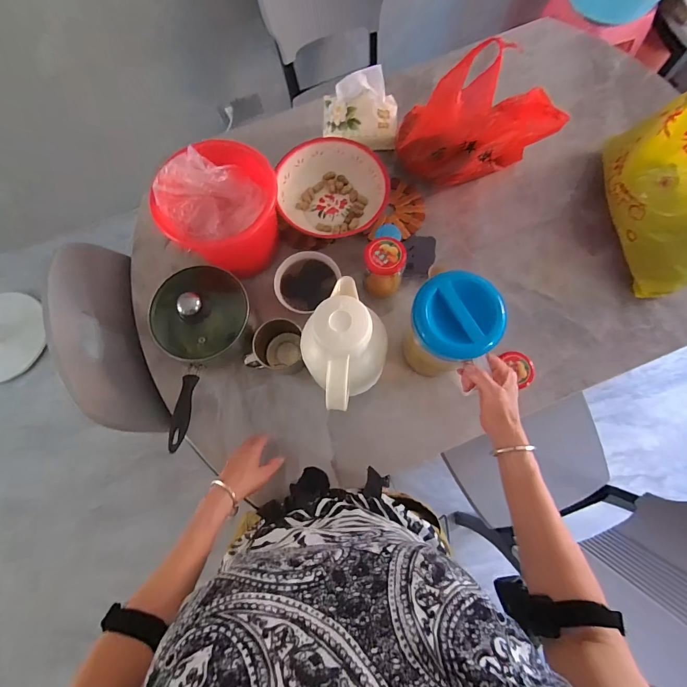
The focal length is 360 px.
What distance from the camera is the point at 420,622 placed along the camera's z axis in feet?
0.745

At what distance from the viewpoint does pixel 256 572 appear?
0.865 ft

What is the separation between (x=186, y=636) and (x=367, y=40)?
5.208 feet

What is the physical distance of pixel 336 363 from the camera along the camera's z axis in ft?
1.552

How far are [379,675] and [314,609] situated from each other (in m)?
0.055

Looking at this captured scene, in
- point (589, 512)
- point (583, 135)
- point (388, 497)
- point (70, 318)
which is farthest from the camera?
point (589, 512)

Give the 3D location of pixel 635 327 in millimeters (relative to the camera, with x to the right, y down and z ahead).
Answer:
(556, -30, 686)

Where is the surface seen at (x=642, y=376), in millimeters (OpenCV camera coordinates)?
(1139, 126, 1370)

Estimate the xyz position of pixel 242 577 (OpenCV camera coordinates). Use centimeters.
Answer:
(-7.3, 16.9, 25.9)

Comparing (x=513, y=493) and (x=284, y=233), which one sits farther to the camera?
(x=284, y=233)

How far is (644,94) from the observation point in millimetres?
857

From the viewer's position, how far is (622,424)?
53.13 inches

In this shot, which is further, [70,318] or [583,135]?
[583,135]

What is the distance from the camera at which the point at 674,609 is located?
59.7 centimetres

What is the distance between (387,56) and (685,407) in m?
1.672

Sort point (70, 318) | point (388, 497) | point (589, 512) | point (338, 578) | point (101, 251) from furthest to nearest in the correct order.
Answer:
point (589, 512)
point (101, 251)
point (70, 318)
point (388, 497)
point (338, 578)

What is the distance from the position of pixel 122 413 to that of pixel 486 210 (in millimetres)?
838

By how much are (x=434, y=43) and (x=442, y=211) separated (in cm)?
98.1

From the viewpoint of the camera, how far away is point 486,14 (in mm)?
1399

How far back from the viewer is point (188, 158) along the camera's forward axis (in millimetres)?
599

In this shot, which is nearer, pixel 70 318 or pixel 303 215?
pixel 70 318

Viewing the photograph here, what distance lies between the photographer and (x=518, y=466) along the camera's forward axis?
448 mm

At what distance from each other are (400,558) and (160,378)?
24.12 inches
